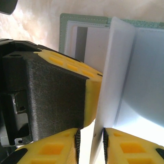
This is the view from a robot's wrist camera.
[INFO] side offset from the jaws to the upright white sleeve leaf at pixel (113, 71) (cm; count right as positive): 1.3
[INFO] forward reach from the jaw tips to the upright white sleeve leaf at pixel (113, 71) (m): 0.009
